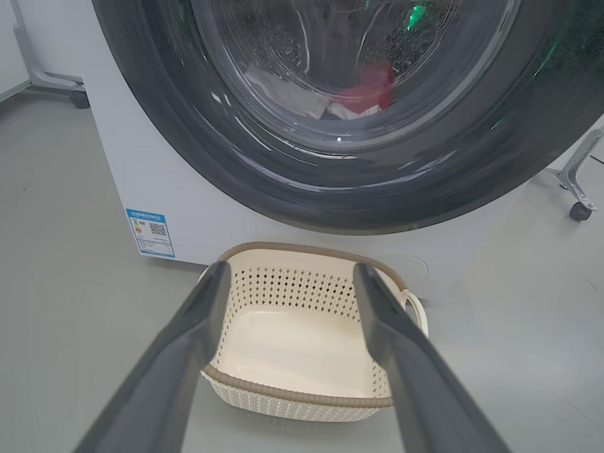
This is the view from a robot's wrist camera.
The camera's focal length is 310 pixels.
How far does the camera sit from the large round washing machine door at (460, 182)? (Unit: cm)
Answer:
Around 36.6 centimetres.
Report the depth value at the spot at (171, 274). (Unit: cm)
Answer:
Approximately 59.9 centimetres.
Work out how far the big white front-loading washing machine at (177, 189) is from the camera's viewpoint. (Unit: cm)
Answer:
Its depth is about 46.9 centimetres.
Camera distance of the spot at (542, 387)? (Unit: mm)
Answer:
Roughly 533 millimetres from the viewpoint.
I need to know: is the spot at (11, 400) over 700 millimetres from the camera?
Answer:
no
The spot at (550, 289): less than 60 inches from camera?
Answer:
yes
